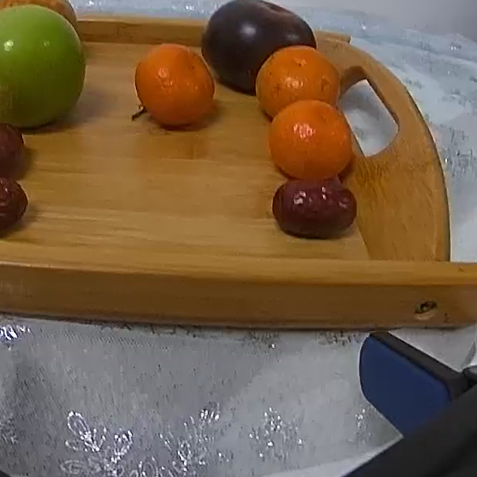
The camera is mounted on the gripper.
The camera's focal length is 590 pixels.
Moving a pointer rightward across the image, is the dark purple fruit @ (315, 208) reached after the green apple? yes
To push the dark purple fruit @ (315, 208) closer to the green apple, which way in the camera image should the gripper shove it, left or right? left
